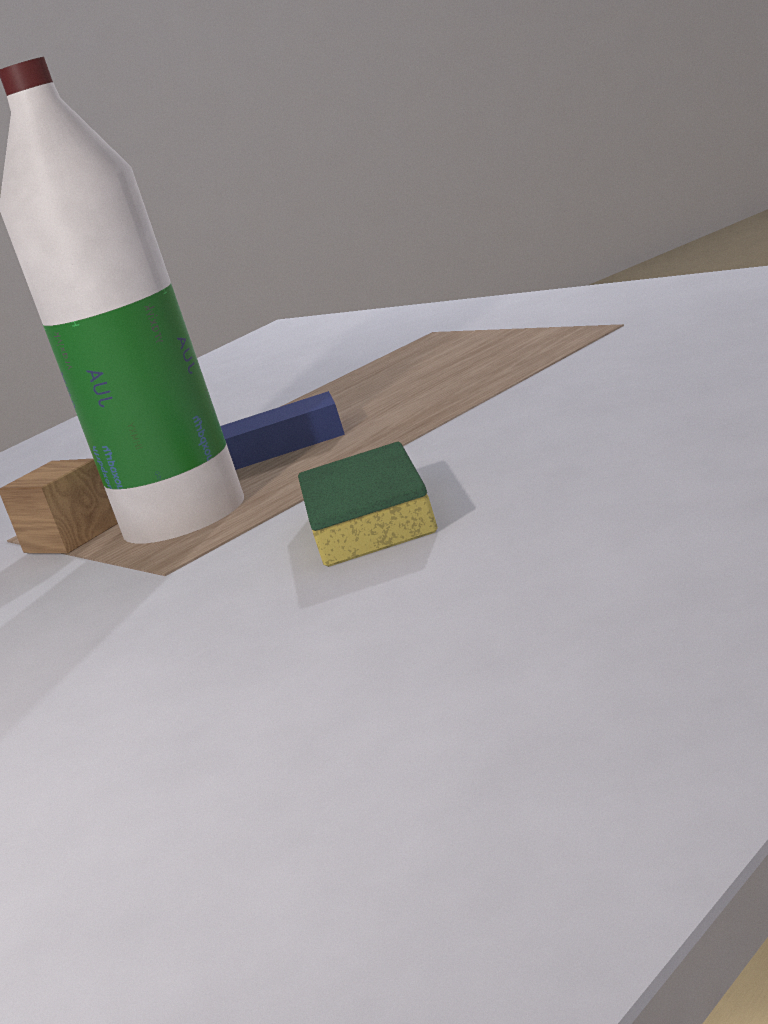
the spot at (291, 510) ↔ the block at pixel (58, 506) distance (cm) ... 16.8
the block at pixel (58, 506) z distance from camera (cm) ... 94.0
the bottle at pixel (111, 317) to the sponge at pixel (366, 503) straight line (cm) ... 22.0
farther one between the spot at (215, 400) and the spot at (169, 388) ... spot at (215, 400)
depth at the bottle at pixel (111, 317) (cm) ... 86.2
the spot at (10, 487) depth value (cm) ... 95.5
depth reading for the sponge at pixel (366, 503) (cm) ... 77.1
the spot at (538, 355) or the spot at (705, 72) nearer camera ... spot at (538, 355)
